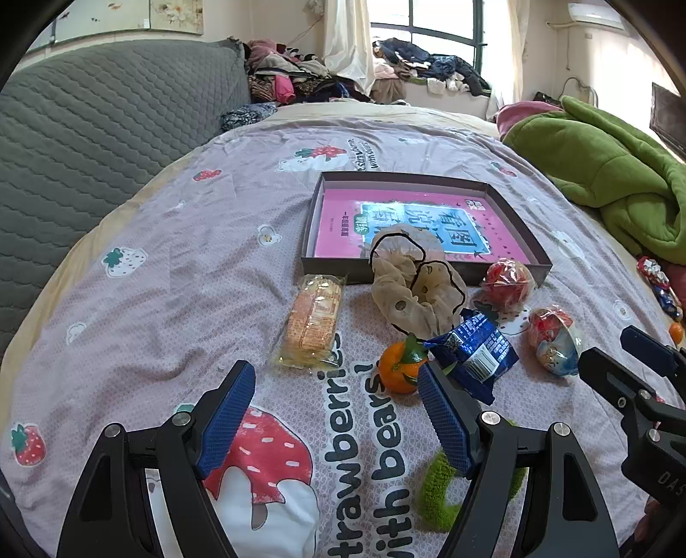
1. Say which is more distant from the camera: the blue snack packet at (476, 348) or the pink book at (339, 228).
the pink book
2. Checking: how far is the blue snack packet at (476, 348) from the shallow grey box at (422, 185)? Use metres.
0.33 metres
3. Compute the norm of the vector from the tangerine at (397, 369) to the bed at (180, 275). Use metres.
0.26 metres
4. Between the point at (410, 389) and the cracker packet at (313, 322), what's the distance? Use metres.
0.09 metres
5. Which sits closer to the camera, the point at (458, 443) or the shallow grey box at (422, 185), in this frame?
the point at (458, 443)
